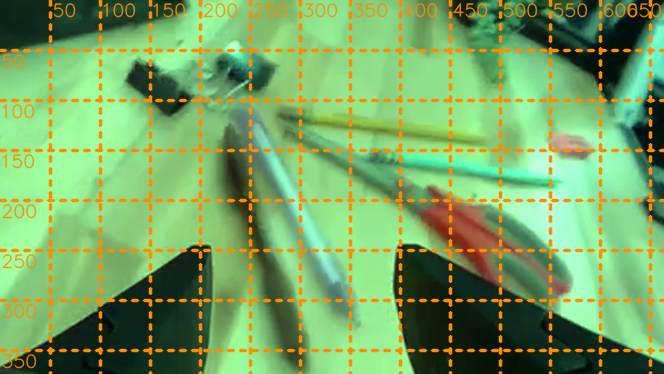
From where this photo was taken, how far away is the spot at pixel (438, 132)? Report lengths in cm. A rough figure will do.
41 centimetres
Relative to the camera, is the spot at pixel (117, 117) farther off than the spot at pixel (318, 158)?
No
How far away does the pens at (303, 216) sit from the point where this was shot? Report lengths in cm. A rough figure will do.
27 centimetres
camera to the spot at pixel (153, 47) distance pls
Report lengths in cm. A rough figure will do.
31 centimetres
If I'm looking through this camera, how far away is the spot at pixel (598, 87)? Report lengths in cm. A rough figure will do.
70 centimetres
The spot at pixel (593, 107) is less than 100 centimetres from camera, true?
Yes
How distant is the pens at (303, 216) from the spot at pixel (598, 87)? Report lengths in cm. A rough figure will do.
56 centimetres
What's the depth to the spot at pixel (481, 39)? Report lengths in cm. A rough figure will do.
58 centimetres
